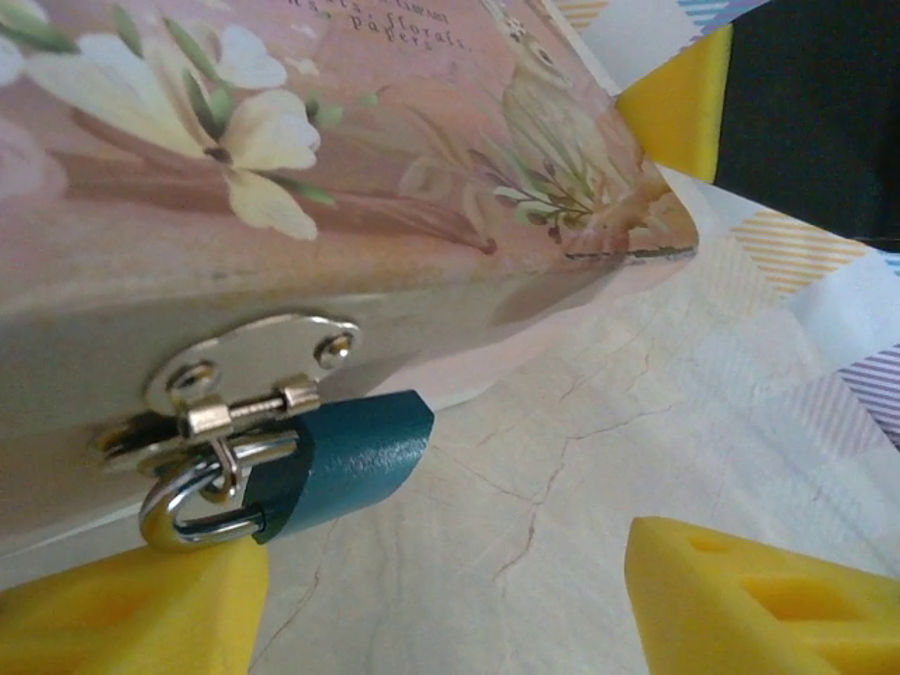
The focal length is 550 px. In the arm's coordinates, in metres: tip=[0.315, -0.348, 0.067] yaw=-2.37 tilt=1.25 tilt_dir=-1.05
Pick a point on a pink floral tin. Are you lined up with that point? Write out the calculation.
Pink floral tin: pixel (353, 141)
Spot straight below the gripper: (319, 610)
Error right in the picture: about -0.044 m (as if seen from straight overhead; perspective puts the point's pixel right of the landing spot)
Error up in the picture: about 0.029 m
Picture right, in the arm's axes = (cos(yaw), sin(yaw)) = (cos(-2.37), sin(-2.37)) = (-0.717, -0.697)
Picture up, in the arm's axes = (-sin(yaw), cos(yaw)) = (0.697, -0.717)
Move = error right * picture right + error up * picture up = -0.044 * (-0.717, -0.697) + 0.029 * (0.697, -0.717) = (0.052, 0.010) m
Target = tip + move = (0.315, -0.348) + (0.052, 0.010) = (0.367, -0.338) m
Distance to move = sqrt(0.052^2 + 0.010^2) = 0.053 m
Lined up (within 0.02 m)? 0.053 >= 0.02, so no
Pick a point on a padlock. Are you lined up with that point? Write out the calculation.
Padlock: pixel (345, 456)
Spot straight below the gripper: (319, 610)
Error right in the picture: about -0.025 m (as if seen from straight overhead; perspective puts the point's pixel right of the landing spot)
Error up in the picture: about 0.006 m
Picture right, in the arm's axes = (cos(yaw), sin(yaw)) = (cos(-2.37), sin(-2.37)) = (-0.717, -0.697)
Picture up, in the arm's axes = (-sin(yaw), cos(yaw)) = (0.697, -0.717)
Move = error right * picture right + error up * picture up = -0.025 * (-0.717, -0.697) + 0.006 * (0.697, -0.717) = (0.022, 0.013) m
Target = tip + move = (0.315, -0.348) + (0.022, 0.013) = (0.337, -0.335) m
Distance to move = sqrt(0.022^2 + 0.013^2) = 0.026 m
Lined up (within 0.02 m)? 0.026 >= 0.02, so no
